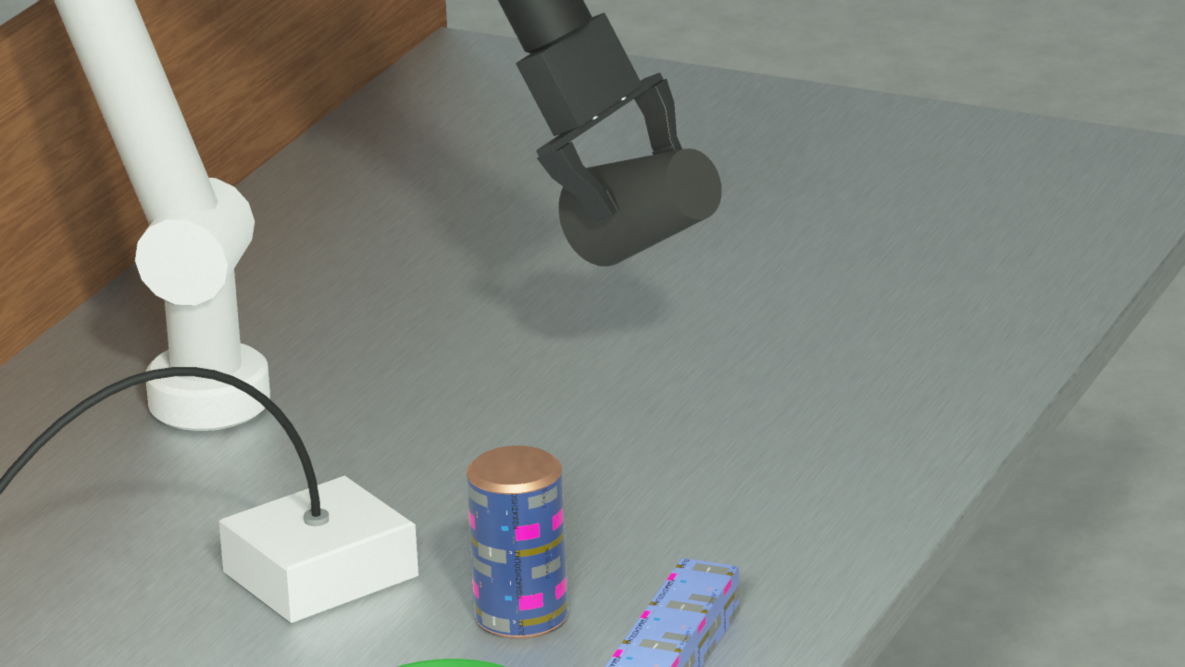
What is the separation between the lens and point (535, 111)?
3.72 metres

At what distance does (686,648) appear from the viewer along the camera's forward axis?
279.5cm

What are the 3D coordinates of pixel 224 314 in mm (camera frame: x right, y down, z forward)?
(-282, -15, 3163)

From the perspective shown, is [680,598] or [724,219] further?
[724,219]

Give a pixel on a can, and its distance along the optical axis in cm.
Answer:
(517, 541), 283.9 cm

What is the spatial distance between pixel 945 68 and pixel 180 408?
3.15 m

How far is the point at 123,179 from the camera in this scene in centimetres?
342.0

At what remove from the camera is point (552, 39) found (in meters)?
3.02

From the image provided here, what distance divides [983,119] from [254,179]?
649 mm

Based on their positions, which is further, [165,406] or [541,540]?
[165,406]

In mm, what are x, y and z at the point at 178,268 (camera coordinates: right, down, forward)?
(-314, -49, 3124)

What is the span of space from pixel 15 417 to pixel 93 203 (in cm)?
24.5

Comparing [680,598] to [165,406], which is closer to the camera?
[680,598]

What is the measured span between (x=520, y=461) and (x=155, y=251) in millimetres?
416

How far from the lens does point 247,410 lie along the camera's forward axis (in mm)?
3182

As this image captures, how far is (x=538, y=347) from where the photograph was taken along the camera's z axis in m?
3.29

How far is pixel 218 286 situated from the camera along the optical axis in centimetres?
312.5

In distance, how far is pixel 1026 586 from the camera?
477.2 centimetres
